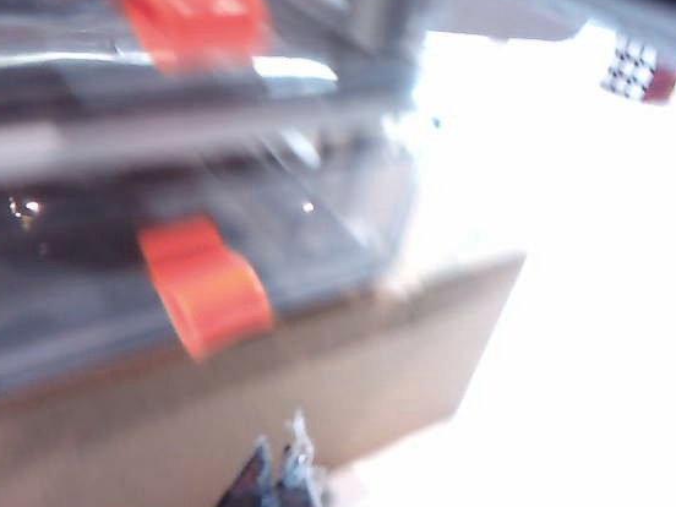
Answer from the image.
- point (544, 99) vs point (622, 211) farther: Point (544, 99)
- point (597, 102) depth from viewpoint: 0.64 metres
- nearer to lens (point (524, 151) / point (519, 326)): Point (519, 326)
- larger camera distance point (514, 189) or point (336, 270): Point (514, 189)
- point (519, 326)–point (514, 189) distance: 0.16 metres
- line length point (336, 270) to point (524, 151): 0.38 metres
